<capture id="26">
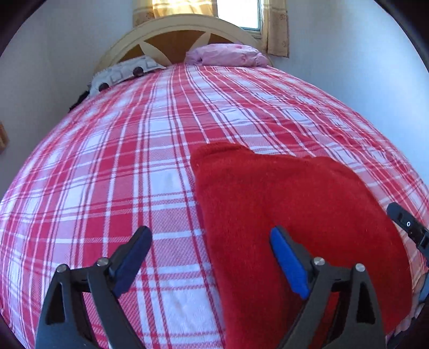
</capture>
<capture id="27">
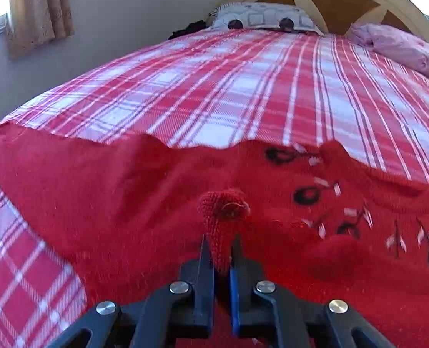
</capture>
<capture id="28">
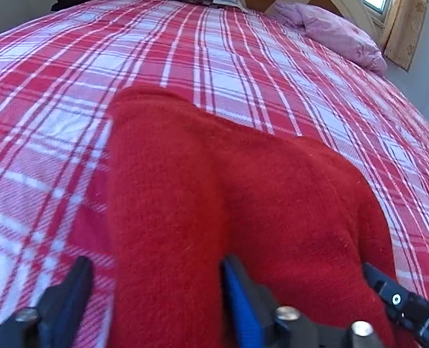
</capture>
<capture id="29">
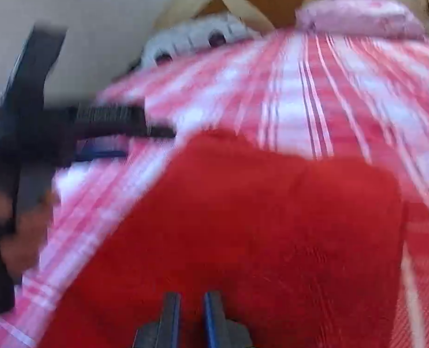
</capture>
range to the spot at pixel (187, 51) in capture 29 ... 127.4 centimeters
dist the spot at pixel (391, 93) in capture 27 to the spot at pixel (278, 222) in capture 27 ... 51.0 centimeters
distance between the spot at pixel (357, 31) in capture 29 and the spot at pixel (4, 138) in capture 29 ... 122.4 centimeters
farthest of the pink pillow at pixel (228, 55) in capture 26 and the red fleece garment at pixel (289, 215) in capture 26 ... the pink pillow
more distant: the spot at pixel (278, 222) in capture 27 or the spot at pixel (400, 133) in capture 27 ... the spot at pixel (400, 133) in capture 27
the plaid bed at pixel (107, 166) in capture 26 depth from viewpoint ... 24.0 centimeters
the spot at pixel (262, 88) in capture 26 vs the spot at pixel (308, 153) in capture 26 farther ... the spot at pixel (262, 88) in capture 26
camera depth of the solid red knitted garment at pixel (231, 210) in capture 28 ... 13.9 centimeters
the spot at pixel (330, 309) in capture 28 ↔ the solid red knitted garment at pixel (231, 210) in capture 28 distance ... 7.0 centimeters
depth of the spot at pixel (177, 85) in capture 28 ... 31.5 centimeters
